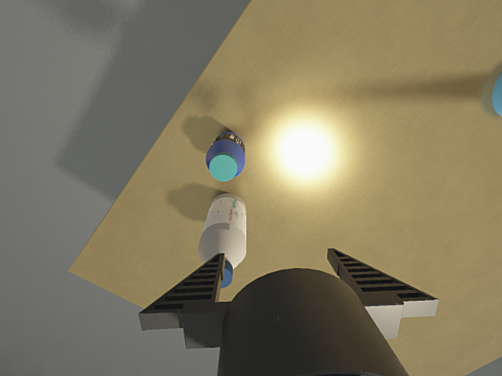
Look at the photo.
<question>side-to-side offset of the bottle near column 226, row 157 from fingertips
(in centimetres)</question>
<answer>Should be 3.9 cm left.</answer>
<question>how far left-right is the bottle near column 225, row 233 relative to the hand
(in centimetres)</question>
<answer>Probably 4.3 cm left.</answer>
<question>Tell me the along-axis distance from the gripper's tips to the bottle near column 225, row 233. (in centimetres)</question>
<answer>Still 11.7 cm.</answer>
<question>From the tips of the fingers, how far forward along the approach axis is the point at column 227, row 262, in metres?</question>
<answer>0.088 m forward.</answer>
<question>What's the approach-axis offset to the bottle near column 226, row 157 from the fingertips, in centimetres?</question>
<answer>11.6 cm more.</answer>
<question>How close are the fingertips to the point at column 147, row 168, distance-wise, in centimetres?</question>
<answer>About 27.9 cm from the point at column 147, row 168.</answer>
